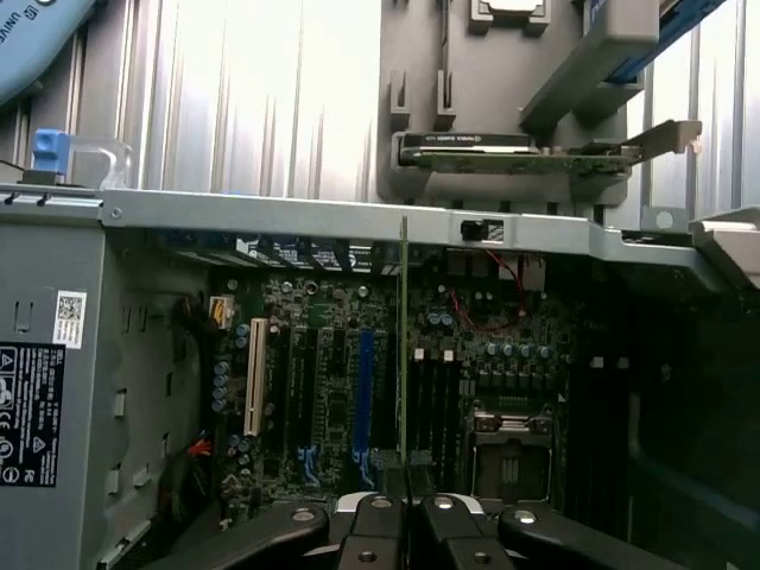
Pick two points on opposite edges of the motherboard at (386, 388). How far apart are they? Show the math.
Actual size ≈ 26.9 cm
Edges: (212, 398), (565, 379)
Size in the image = √((565 − 212)² + (398 − 379)²) = 354 px
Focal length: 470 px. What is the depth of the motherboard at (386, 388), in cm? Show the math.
Depth = focal length × actual size ÷ size in the image = 470 × 26.9 ÷ 354 = 35.7 cm
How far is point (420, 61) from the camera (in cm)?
38.2
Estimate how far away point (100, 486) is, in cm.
22.3
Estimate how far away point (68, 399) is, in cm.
21.0
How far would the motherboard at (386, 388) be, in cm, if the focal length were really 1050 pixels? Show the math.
Depth = focal length × actual size ÷ size in the image = 1050 × 26.9 ÷ 354 = 79.8 cm
